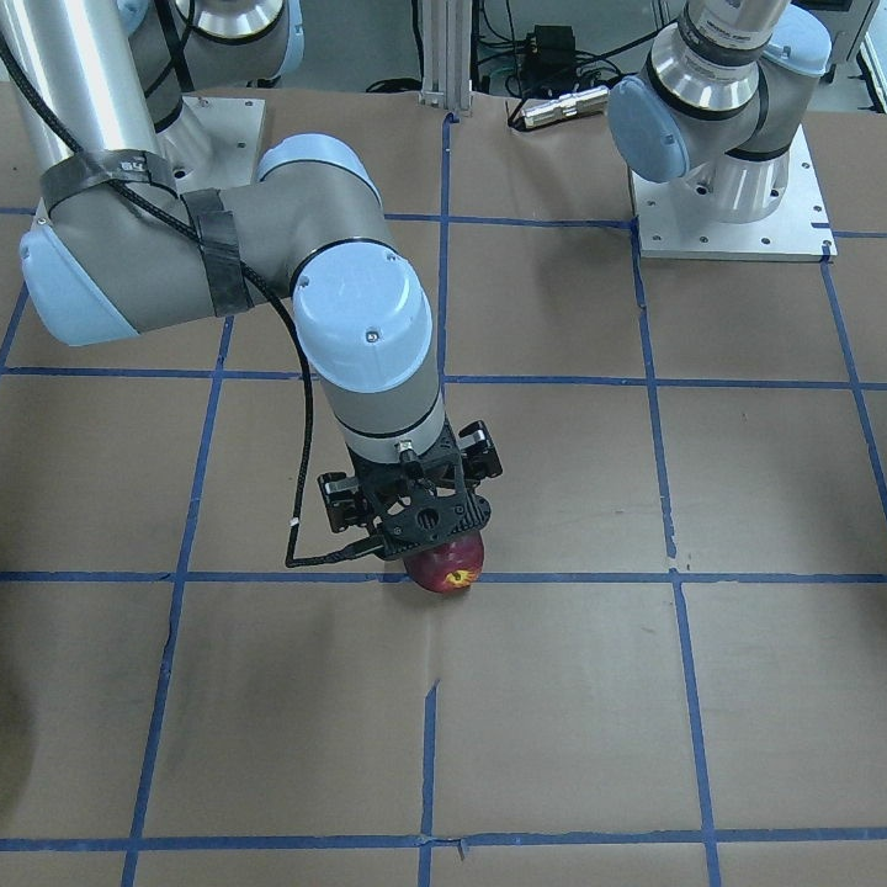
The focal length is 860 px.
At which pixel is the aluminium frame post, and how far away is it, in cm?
(446, 24), 108.6 cm
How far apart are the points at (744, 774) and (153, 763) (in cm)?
52.6
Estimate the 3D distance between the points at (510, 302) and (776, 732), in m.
0.557
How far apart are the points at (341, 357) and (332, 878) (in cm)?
47.3
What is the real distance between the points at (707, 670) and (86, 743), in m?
0.570
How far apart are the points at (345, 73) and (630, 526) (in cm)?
183.2
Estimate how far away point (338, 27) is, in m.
2.323
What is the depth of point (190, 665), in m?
0.798
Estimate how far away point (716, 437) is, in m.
0.947
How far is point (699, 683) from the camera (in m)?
0.811
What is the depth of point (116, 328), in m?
0.535
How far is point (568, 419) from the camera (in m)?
0.952
